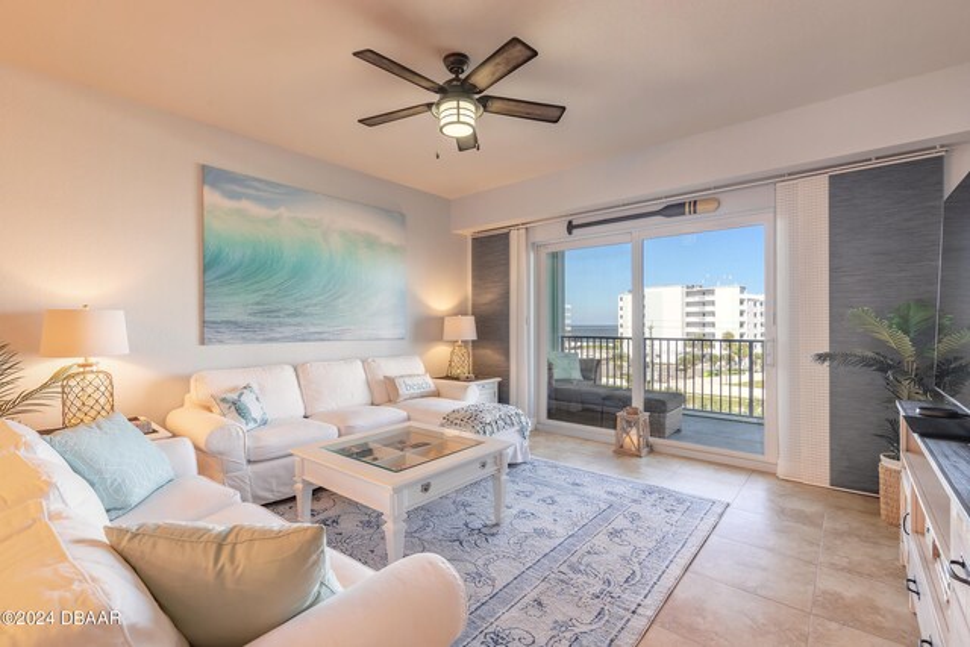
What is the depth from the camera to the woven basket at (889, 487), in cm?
251.8
